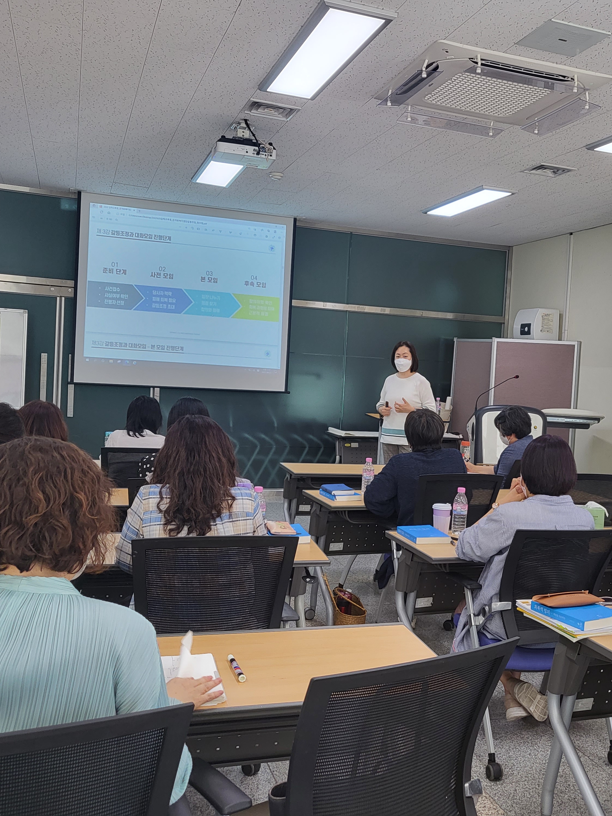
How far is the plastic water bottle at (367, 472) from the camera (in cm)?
465.3
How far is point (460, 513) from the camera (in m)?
3.645
